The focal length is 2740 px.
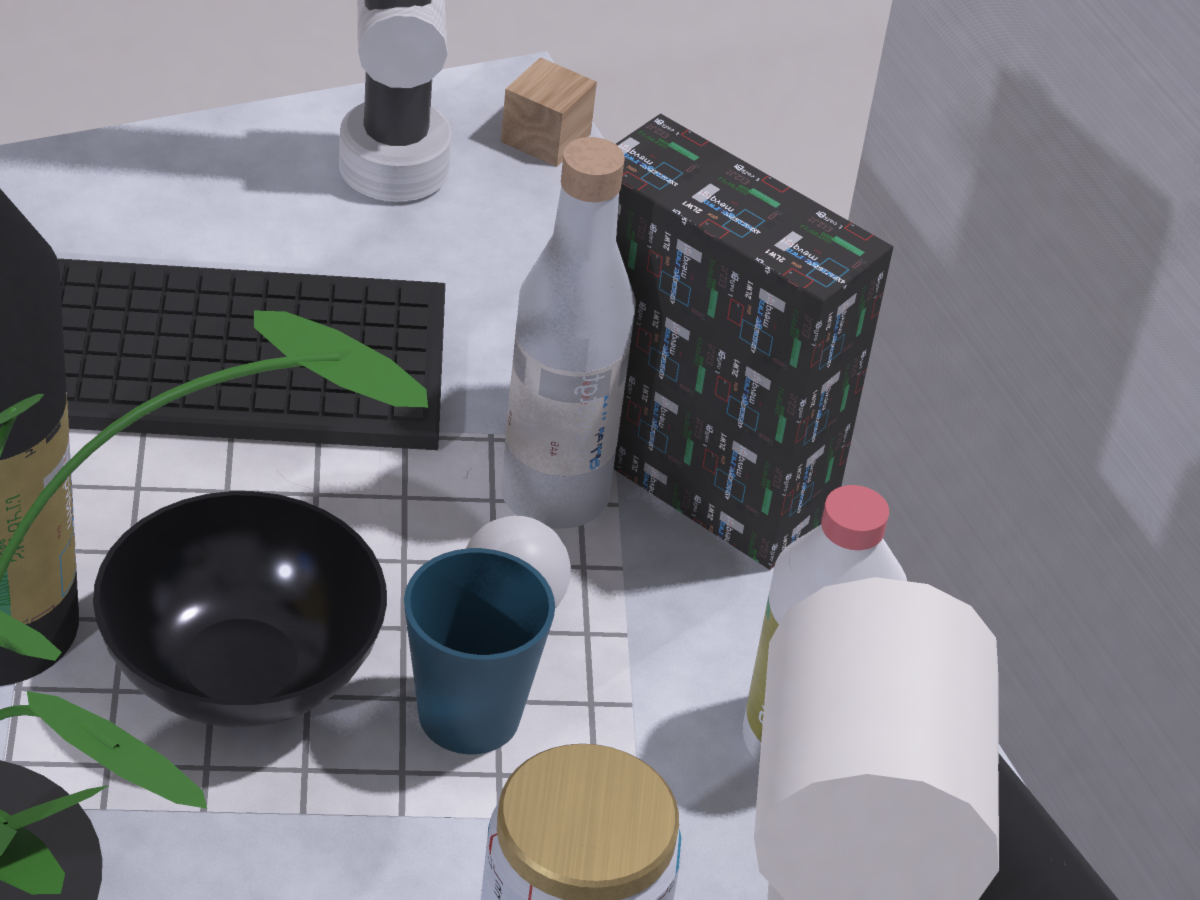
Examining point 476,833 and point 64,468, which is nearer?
point 64,468

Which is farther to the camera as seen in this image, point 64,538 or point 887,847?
point 64,538

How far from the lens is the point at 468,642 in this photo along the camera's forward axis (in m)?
1.377

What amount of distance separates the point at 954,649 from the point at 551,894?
227mm

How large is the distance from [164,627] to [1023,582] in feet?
2.384

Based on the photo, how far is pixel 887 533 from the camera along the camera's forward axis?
6.846ft

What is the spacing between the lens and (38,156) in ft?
5.461

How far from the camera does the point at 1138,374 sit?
5.592 ft

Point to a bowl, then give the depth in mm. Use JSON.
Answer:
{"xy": [240, 606], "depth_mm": 1408}

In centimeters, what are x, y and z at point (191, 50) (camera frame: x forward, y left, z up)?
(281.8, 42.1, 41.1)

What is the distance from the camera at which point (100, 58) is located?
279.4cm

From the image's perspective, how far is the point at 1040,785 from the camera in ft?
6.368

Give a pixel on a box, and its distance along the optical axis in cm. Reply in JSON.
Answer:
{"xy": [739, 339], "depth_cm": 139.2}

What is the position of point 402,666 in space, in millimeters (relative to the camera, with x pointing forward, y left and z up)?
(1396, 101, -110)

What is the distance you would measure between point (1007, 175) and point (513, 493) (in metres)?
0.499

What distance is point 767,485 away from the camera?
4.709 ft

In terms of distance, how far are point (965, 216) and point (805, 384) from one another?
1.734 ft

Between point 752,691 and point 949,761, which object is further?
point 752,691

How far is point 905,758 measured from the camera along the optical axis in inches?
38.46
